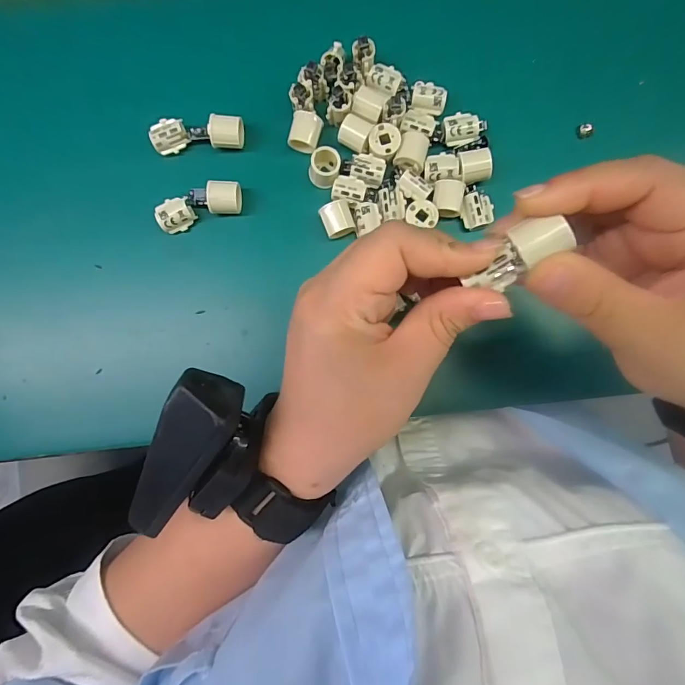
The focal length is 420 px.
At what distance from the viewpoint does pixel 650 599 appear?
0.137 m

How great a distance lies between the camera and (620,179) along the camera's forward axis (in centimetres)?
13.9

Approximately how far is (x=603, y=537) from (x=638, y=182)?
0.128 metres

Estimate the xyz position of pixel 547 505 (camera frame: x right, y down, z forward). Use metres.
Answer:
(0.086, 0.068, 0.176)

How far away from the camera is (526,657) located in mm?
136

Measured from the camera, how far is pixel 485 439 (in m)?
0.266

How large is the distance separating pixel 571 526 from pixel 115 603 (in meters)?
0.220

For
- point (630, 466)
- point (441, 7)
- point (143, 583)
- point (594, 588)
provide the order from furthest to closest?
point (441, 7)
point (143, 583)
point (630, 466)
point (594, 588)

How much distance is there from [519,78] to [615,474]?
28.1cm

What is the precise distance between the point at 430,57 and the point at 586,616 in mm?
366

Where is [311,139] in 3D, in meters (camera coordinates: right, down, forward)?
(-0.020, -0.129, 0.265)

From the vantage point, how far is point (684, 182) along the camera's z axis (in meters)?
0.136

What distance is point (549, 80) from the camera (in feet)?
0.977

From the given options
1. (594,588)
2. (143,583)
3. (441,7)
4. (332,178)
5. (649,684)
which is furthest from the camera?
(441,7)

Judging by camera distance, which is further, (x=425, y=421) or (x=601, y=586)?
(x=425, y=421)

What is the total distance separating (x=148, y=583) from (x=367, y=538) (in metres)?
0.129

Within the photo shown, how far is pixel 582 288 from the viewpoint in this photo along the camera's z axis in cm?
15.2

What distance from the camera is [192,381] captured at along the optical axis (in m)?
0.167

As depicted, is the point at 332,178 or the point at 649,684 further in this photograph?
the point at 332,178

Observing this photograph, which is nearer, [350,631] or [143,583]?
[350,631]

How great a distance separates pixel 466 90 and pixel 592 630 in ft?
1.136

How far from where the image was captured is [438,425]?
0.951 feet

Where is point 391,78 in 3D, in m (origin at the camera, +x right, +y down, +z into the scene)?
(0.031, -0.169, 0.267)
